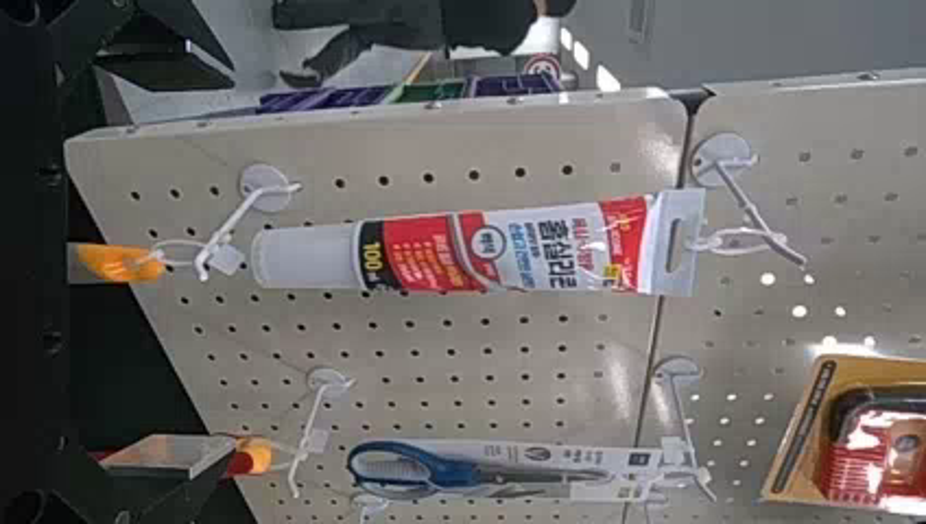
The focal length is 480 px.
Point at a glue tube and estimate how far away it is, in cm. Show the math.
Position in the image: (592, 245)
Edges: (254, 242), (671, 242)
Apparent size = 671 - 254 = 417 px
True size ≈ 19.5 cm
Depth = focal length * true size / apparent size = 480 * 19.5 / 417 = 22.4 cm
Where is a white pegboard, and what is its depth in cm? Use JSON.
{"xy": [509, 365], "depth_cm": 38.0}
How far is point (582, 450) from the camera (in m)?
0.292
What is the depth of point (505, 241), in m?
0.209
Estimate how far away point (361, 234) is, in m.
0.217
